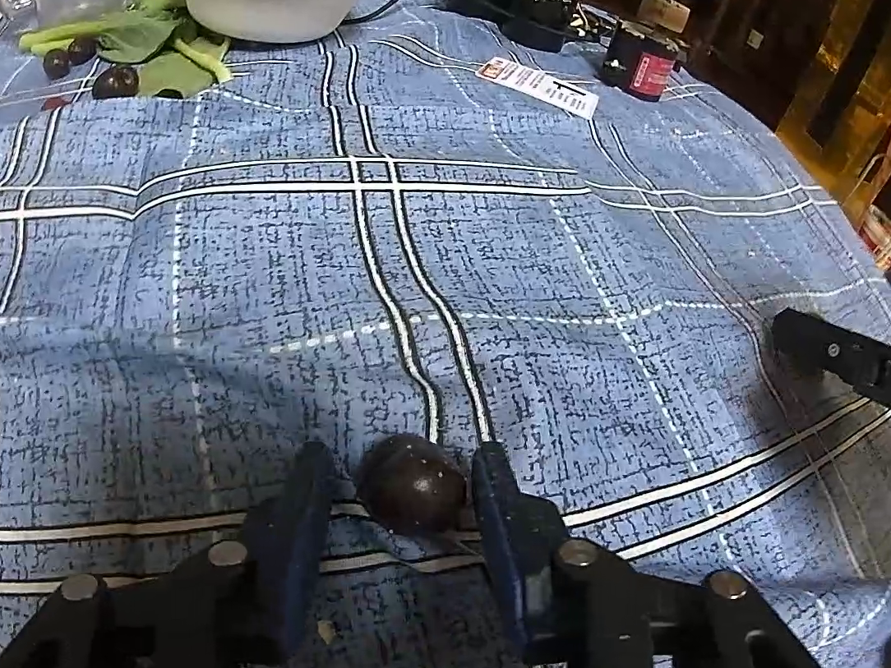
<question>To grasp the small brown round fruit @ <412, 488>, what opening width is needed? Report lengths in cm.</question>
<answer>2.5 centimetres</answer>
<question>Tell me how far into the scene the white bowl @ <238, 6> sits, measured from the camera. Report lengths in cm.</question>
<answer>24.5 centimetres</answer>
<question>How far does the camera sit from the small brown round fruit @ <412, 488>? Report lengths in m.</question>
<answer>0.107 metres</answer>
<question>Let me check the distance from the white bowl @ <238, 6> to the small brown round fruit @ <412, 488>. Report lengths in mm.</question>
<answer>281 millimetres</answer>
